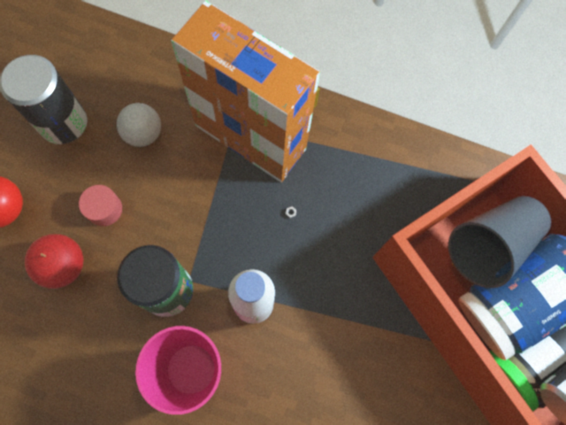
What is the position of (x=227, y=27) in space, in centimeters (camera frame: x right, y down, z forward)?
(-5.7, -19.0, 56.9)

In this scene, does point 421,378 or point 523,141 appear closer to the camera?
point 421,378

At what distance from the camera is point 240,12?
1711mm

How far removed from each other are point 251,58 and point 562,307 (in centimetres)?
40.5

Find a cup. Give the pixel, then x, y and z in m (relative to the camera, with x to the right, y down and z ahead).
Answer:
[178,370], at (-0.127, 0.191, 0.671)

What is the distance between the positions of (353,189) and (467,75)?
110.7cm

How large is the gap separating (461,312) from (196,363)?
337mm

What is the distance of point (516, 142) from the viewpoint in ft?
5.310

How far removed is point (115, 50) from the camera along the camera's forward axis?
0.791m

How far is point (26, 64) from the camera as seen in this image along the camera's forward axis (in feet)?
2.119

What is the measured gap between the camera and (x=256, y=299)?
1.812 feet

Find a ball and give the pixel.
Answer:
(139, 125)

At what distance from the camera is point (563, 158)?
1609mm

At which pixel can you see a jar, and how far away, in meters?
(522, 301), 0.568 meters

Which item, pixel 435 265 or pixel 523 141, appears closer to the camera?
pixel 435 265

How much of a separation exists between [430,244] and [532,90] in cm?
117.1

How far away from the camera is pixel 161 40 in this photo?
798 millimetres

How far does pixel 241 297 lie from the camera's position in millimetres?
552

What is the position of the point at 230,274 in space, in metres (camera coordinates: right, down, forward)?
(-0.067, 0.079, 0.708)

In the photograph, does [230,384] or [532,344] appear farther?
[230,384]
